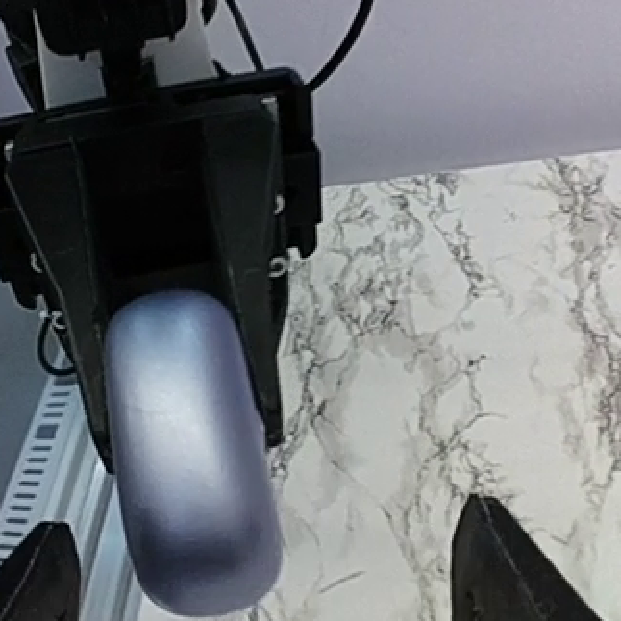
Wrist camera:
Measured from the fingertips, the case is 2 centimeters away.
